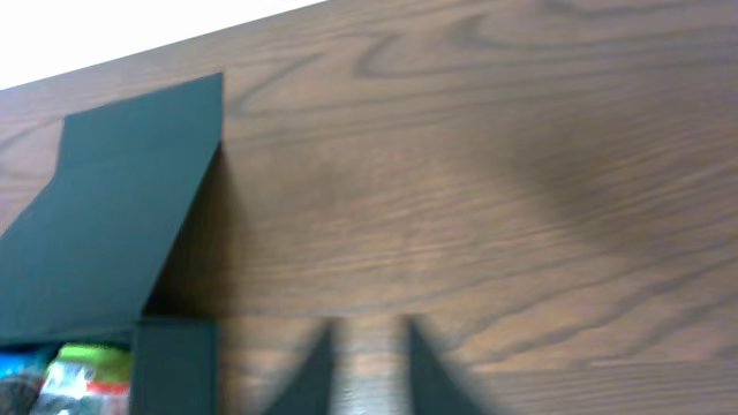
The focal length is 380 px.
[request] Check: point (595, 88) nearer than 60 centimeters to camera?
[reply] yep
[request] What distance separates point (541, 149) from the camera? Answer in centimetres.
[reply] 28.0
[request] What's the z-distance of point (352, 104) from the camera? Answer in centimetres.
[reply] 33.2
